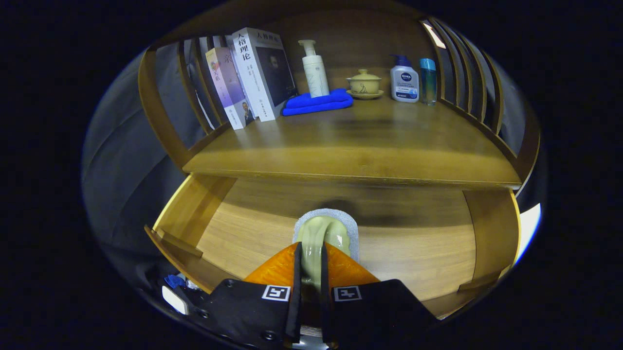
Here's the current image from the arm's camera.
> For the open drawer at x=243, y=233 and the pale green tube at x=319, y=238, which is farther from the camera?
the open drawer
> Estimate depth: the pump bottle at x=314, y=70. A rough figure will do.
~250 mm
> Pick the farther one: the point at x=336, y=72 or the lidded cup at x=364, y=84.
the point at x=336, y=72
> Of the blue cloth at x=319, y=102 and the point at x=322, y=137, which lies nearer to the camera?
the point at x=322, y=137
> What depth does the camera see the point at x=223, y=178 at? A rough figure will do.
~298 mm
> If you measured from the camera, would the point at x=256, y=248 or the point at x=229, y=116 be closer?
the point at x=256, y=248
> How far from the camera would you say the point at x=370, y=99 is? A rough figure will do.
~294 mm
